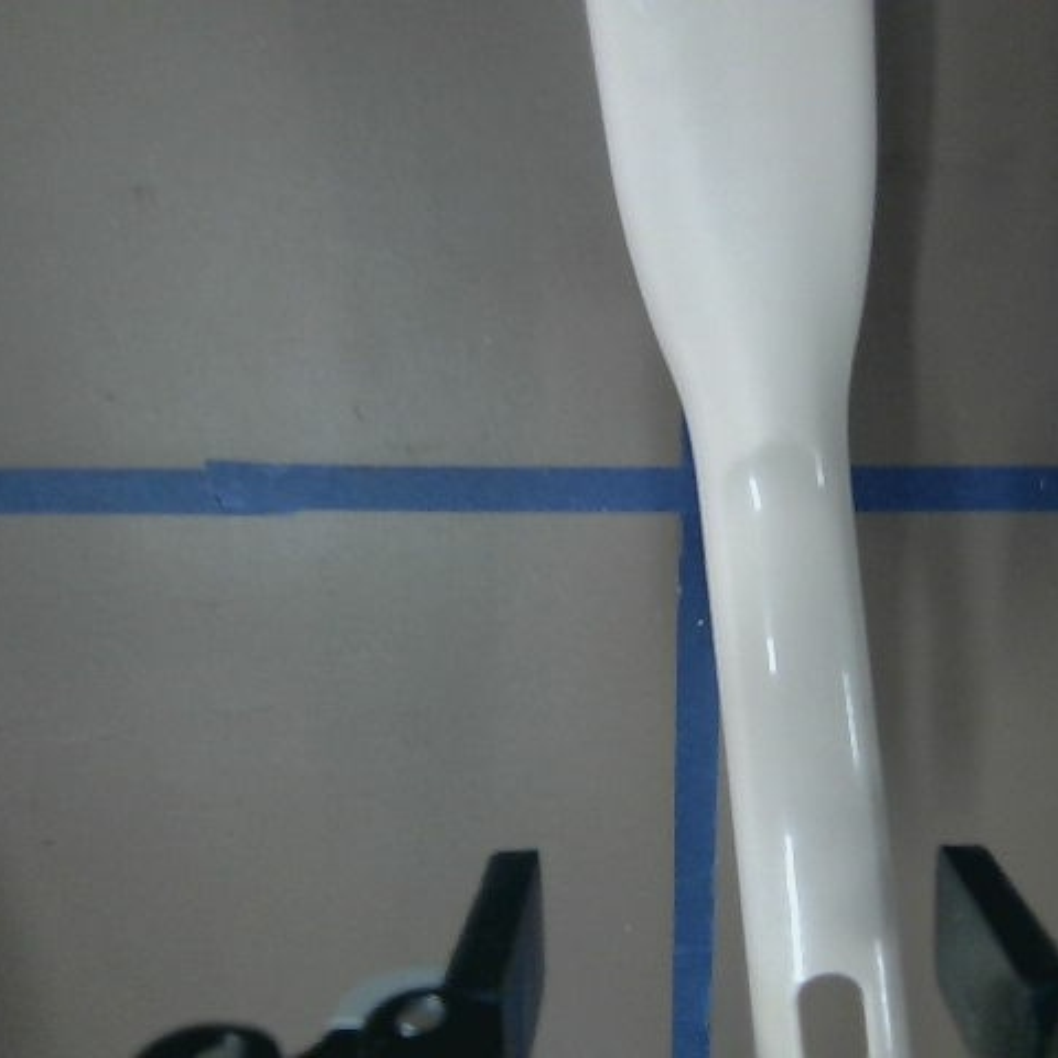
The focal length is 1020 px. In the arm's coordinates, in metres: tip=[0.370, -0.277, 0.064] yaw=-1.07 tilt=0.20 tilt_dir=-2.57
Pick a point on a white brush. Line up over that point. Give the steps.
White brush: at (737, 100)
Going straight down, the gripper lands at: (736, 881)
Gap right in the image ≈ 0.000 m
Gap up in the image ≈ 0.119 m
Image right, in the arm's axes = (cos(yaw), sin(yaw)) = (cos(-1.07), sin(-1.07)) = (0.480, -0.877)
Image up, in the arm's axes = (-sin(yaw), cos(yaw)) = (0.877, 0.480)
Move = gap right · image right + gap up · image up = 0.000 · (0.480, -0.877) + 0.119 · (0.877, 0.480) = (0.104, 0.057) m
New position = tip + move = (0.370, -0.277) + (0.104, 0.057) = (0.474, -0.220) m
Length of the move = √(0.104² + 0.057²) = 0.119 m
Lined up to begin with (within 0.02 m)? 0.119 ≥ 0.02, so no
